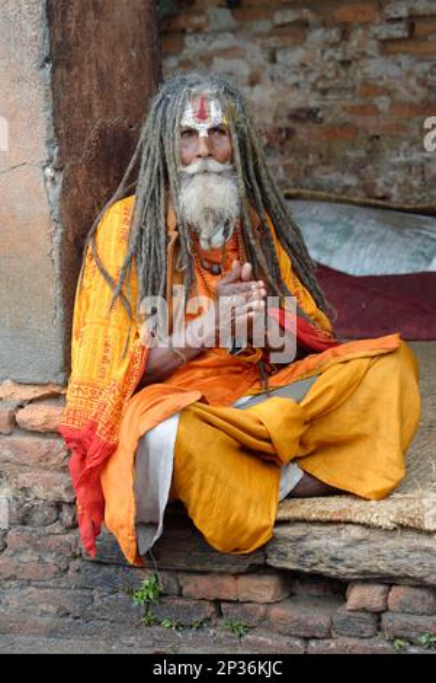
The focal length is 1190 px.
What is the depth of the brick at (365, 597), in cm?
355.9
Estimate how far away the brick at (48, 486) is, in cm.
392.2
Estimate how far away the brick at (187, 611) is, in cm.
371.5
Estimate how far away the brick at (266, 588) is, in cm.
365.2
